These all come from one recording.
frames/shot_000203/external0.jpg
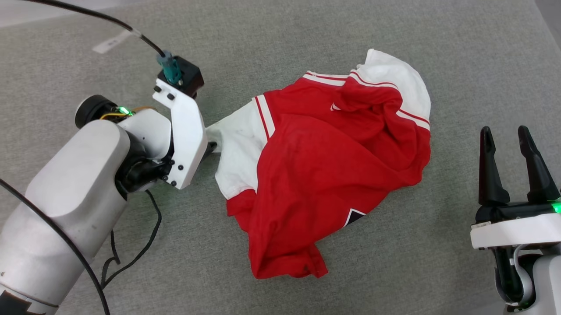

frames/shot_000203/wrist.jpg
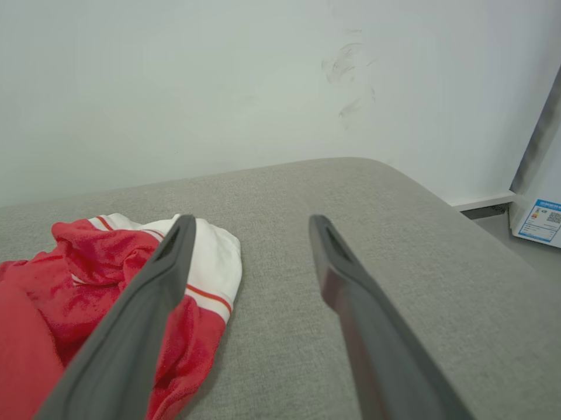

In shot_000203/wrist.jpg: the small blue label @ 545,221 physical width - 0.075 m.
